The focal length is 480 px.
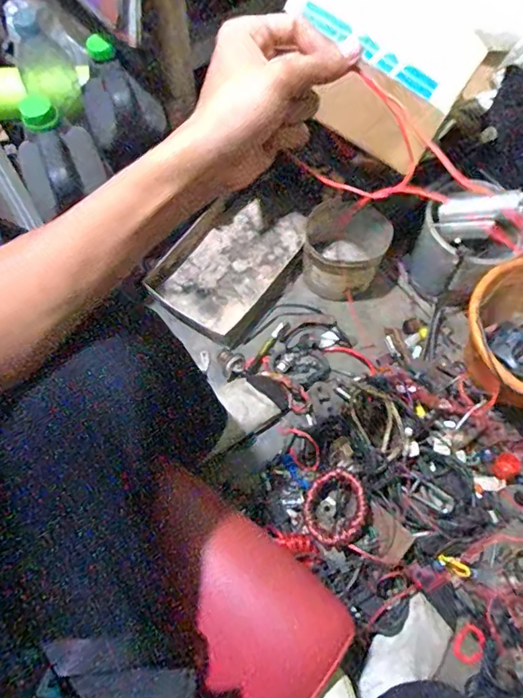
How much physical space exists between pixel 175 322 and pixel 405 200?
0.463 metres

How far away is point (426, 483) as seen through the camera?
2.452ft

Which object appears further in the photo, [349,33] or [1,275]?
[349,33]

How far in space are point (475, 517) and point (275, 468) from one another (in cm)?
31.9

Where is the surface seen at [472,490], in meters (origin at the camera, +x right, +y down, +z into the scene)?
(0.322, 0.216, 0.740)

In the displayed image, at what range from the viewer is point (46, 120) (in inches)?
27.58

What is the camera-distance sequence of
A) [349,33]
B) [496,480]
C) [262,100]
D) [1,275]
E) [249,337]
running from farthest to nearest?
1. [249,337]
2. [496,480]
3. [349,33]
4. [1,275]
5. [262,100]

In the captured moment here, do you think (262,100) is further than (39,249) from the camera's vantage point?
No

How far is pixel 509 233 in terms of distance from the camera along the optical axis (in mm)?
802

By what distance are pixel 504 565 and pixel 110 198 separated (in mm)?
764

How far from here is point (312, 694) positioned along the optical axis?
20.20 inches

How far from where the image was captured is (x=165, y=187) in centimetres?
31.6

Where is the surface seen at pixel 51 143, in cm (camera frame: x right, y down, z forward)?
(-29.3, -28.6, 67.4)

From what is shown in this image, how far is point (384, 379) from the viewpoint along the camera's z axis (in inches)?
32.44

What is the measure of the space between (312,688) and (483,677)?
1.059 ft

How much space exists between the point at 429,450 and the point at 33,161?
0.731 m

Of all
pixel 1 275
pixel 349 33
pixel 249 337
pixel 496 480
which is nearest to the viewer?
pixel 1 275

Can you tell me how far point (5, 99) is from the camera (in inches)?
33.81

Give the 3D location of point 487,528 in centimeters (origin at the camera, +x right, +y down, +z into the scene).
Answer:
(35.1, 27.9, 75.1)

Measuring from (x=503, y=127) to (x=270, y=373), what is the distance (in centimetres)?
55.4

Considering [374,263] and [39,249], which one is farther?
[374,263]

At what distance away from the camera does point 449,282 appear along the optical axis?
0.849 meters

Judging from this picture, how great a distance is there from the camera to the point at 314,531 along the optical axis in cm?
70.1
